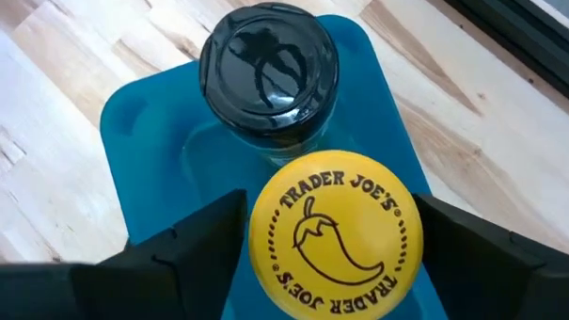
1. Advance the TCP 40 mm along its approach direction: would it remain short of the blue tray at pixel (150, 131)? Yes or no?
Yes.
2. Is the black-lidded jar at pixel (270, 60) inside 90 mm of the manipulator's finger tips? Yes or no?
Yes.
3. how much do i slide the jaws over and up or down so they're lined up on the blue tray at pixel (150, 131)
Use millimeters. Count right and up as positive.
(-89, +10)
